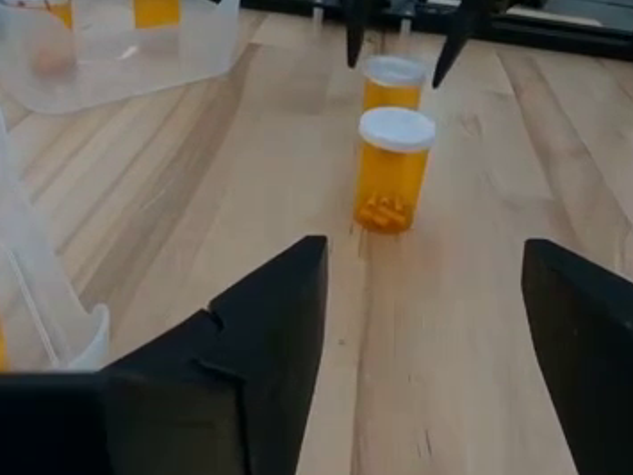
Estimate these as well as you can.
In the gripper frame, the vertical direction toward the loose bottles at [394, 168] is down.
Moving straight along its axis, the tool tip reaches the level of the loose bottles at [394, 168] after 0.217 metres.
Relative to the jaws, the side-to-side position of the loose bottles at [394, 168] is 0.004 metres to the left.
